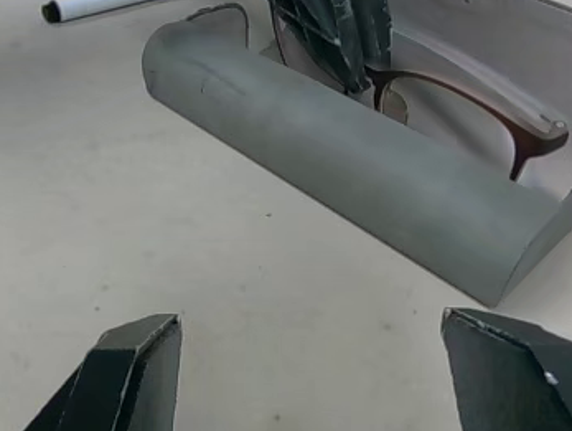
Depth reading at pixel x=205, y=298? In centimeters, please. Pixel x=205, y=298 is at a depth of 18 cm.
How much depth separates pixel x=525, y=377 from pixel x=378, y=202? In centimeters, please. From the camera, pixel x=378, y=202 is more distant than pixel x=525, y=377 by 11 cm.
distance camera pixel x=529, y=151
In centimeters, please. Pixel x=529, y=151 is at a depth of 20 cm.
Hey, which is nearer the camera, pixel x=225, y=274 or pixel x=167, y=416? Between pixel x=225, y=274 and pixel x=167, y=416, the lens is nearest to pixel x=167, y=416.
